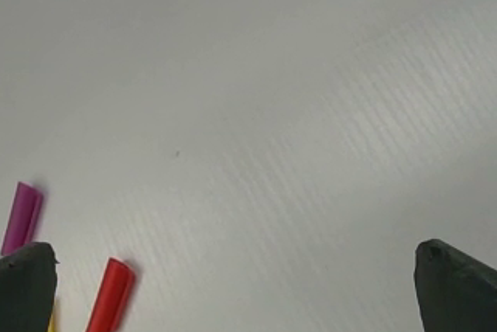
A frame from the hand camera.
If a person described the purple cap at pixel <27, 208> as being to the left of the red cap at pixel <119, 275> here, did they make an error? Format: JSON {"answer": "no"}
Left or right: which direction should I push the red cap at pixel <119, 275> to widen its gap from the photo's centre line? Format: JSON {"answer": "left"}
